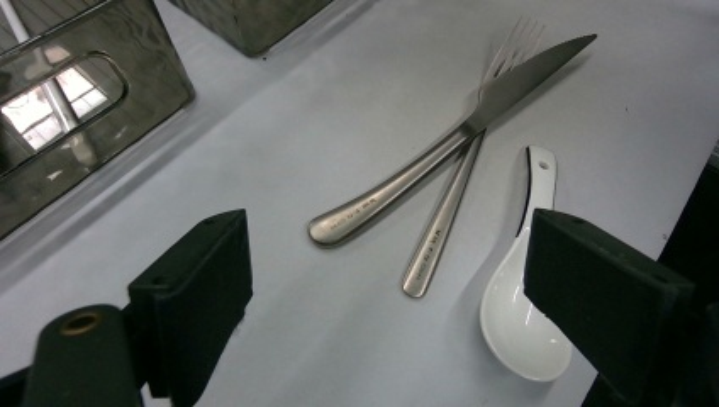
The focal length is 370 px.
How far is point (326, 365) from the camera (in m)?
0.170
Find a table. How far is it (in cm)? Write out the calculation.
Pixel: (255, 144)
Edges: (56, 203), (684, 203)
Span in pixels = 684 - 56 = 628 px
Actual span ≈ 35.4 cm
Depth = focal length × actual span / span in pixels = 370 × 35.4 / 628 = 20.9 cm
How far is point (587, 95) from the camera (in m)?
0.247
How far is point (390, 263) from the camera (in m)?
0.192
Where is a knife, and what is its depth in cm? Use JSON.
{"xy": [441, 144], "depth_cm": 22.0}
